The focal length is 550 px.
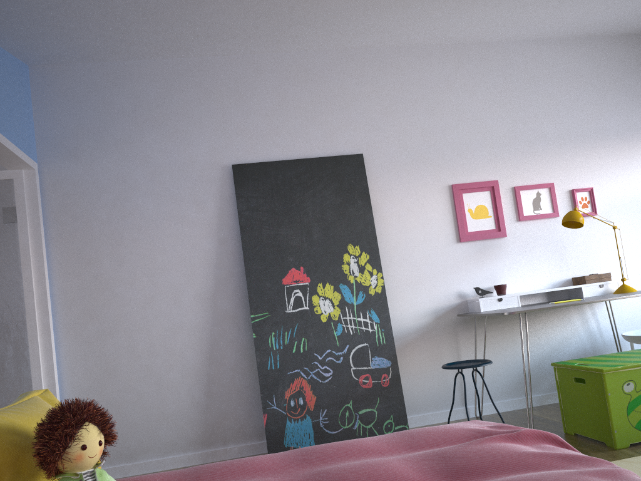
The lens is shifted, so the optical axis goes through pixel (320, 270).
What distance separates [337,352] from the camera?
12.4ft

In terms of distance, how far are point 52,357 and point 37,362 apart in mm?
87

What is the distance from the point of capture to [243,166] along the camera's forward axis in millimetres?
3920

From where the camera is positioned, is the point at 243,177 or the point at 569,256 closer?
the point at 243,177

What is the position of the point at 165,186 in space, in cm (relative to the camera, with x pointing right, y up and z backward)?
(-108, 58, -386)

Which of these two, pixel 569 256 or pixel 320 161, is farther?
pixel 569 256

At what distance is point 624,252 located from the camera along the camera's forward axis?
4.36 metres

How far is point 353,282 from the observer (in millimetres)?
3873

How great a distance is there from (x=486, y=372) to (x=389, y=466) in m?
2.84

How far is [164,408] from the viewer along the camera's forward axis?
372 cm

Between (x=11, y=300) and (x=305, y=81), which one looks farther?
(x=305, y=81)

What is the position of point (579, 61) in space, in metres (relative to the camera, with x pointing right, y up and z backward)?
(2.09, 1.68, -4.46)

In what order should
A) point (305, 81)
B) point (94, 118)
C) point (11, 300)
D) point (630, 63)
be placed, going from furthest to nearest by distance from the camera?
point (630, 63), point (305, 81), point (94, 118), point (11, 300)

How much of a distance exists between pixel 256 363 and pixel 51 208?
173cm

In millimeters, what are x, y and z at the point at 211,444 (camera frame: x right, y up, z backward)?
(-733, -1174, -3742)

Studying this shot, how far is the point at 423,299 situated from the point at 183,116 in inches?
85.4

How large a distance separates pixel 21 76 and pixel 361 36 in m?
2.27

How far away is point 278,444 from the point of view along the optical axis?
3594mm

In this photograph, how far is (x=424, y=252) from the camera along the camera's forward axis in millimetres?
4106

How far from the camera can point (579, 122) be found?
4.41 metres

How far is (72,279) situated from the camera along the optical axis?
3.70 m

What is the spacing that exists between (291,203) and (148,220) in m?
1.00

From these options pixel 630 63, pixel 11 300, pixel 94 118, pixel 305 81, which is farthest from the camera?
pixel 630 63
